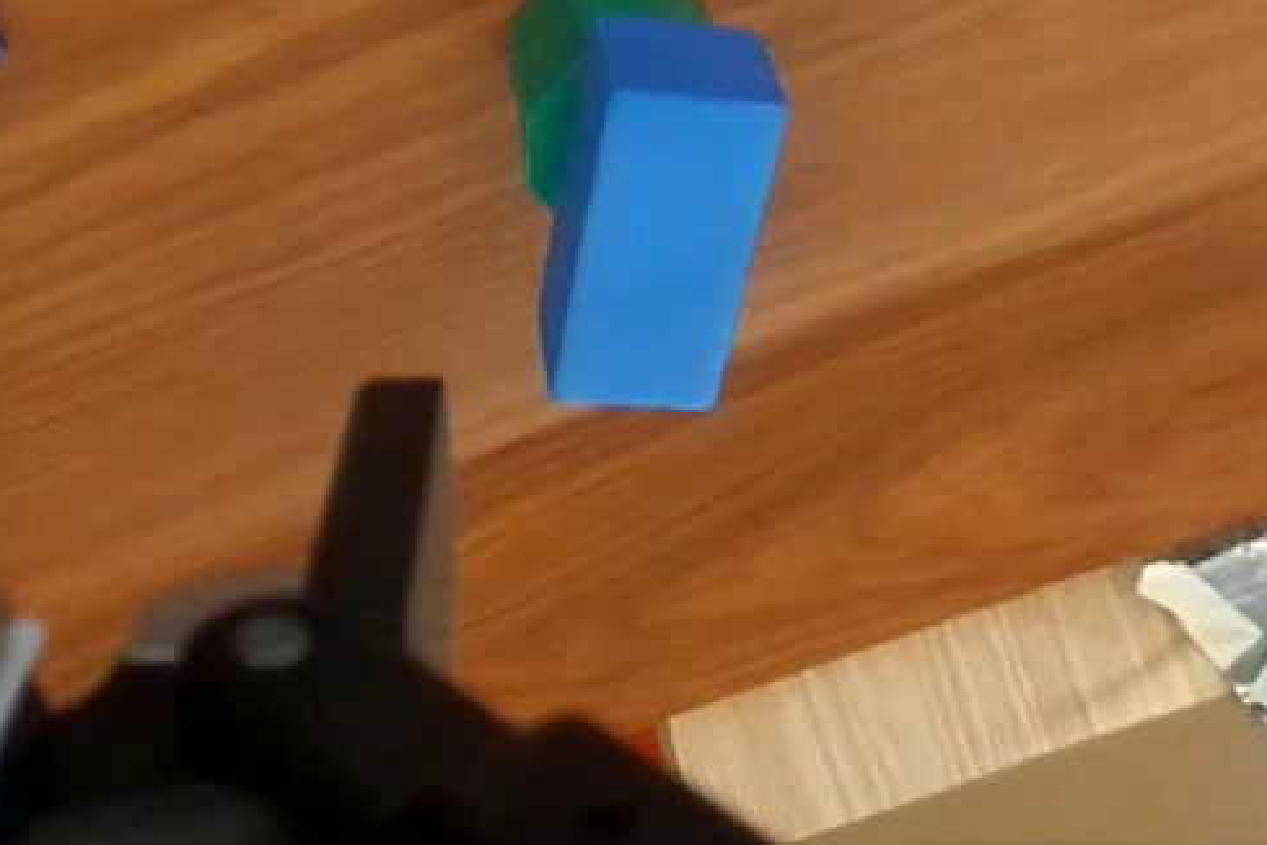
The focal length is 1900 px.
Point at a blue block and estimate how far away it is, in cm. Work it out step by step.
Position in the image: (680, 125)
Endpoints: (625, 405), (697, 23)
Size in the image = sqrt((697 - 625)**2 + (405 - 23)**2) = 389 px
Real size ~ 6.5 cm
Depth = focal length * real size / size in the image = 1900 * 6.5 / 389 = 31.7 cm
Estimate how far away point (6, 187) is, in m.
0.367
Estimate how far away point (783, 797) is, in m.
0.468
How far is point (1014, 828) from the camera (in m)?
0.464
